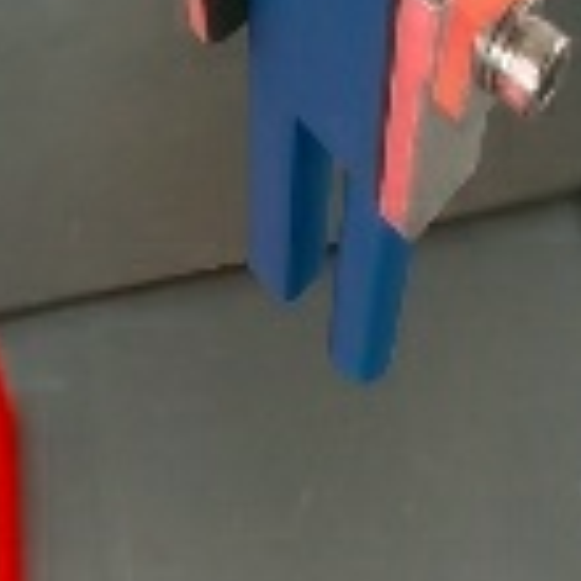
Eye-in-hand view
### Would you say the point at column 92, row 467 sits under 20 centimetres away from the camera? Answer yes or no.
no

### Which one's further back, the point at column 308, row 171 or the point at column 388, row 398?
the point at column 388, row 398

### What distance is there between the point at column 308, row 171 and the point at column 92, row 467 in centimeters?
about 21.5 centimetres

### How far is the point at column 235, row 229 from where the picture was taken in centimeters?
about 38.3 centimetres

